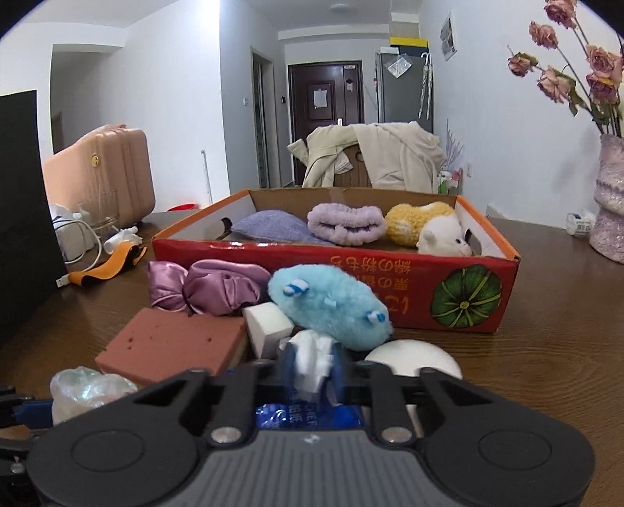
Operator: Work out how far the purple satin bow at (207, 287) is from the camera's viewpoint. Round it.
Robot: around 20 centimetres
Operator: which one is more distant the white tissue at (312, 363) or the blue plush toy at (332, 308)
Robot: the blue plush toy
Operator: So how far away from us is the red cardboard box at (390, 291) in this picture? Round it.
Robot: around 22 centimetres
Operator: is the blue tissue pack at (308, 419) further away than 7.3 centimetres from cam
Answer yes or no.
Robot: yes
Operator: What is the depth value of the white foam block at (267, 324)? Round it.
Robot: around 18 centimetres
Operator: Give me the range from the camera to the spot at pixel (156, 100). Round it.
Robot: around 227 centimetres
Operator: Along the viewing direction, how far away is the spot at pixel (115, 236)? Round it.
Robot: around 43 centimetres
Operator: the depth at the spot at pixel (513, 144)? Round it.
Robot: around 90 centimetres
